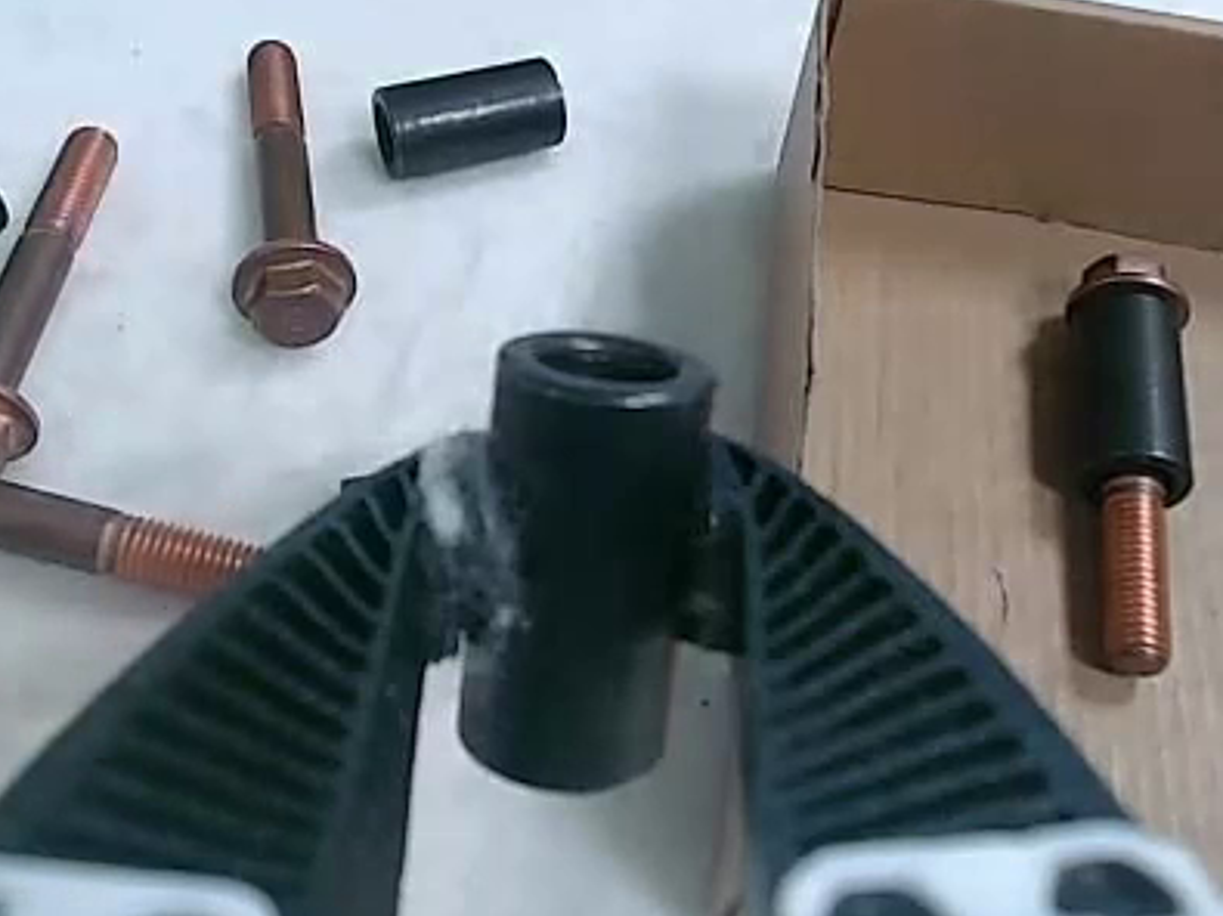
After a quarter turn to the left, which edge would the open cardboard box @ <1171, 91> be closer to, the bottom or top?
(A) top
(B) bottom
-> A
Would cropping away the left half of this picture keep the copper bolt @ <280, 184> in view?
(A) yes
(B) no
-> B
Sweeping sideways from the photo's centre, which direction gets you to the edge without ever passing the copper bolt @ <280, 184>, right or left?
(A) right
(B) left
-> A
Which vertical edge of the frame is not the closest one to the open cardboard box @ <1171, 91>, left or right?
(A) right
(B) left
-> B
